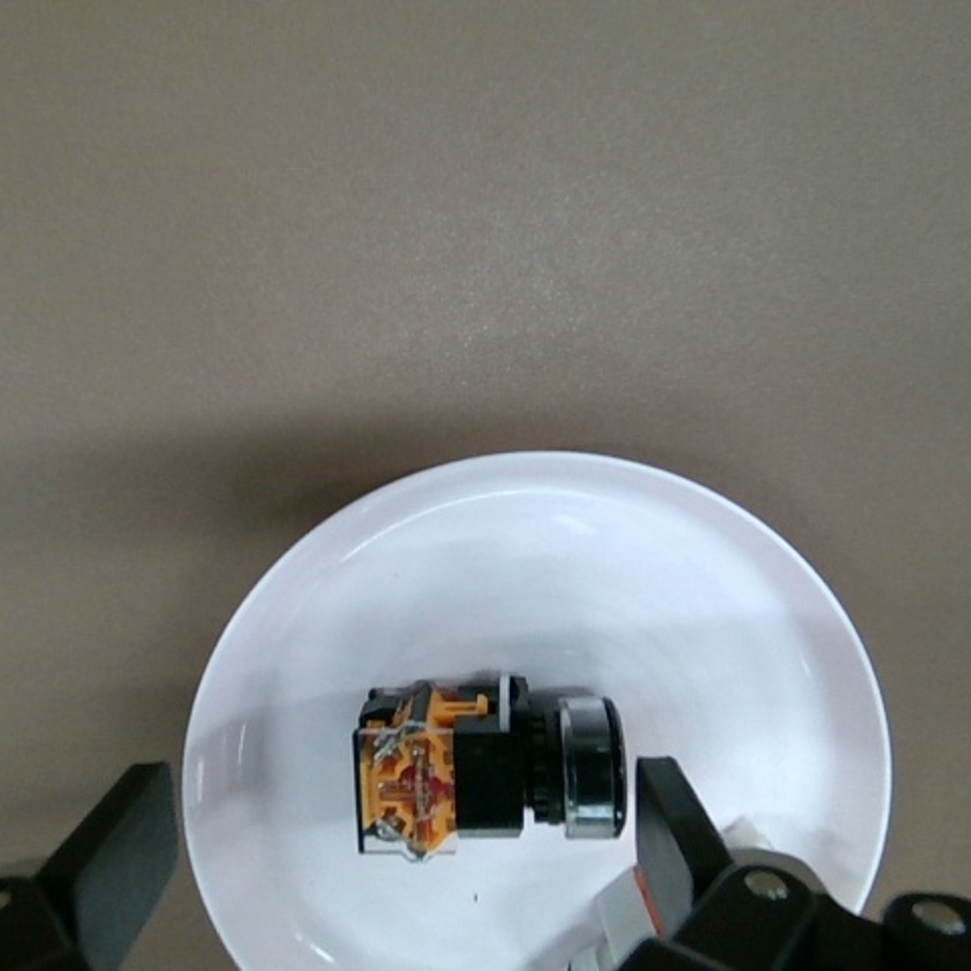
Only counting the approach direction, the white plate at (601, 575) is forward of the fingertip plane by 5 centimeters.
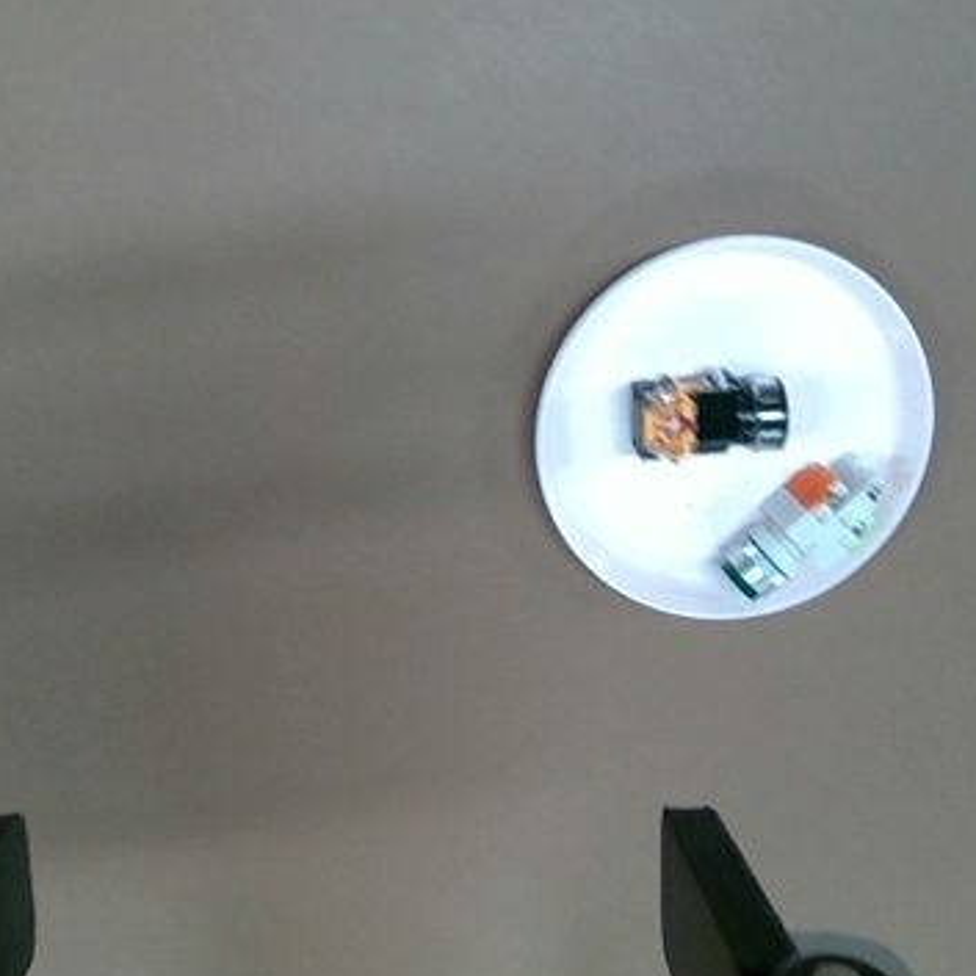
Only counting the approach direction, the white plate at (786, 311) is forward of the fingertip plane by 34 centimeters.
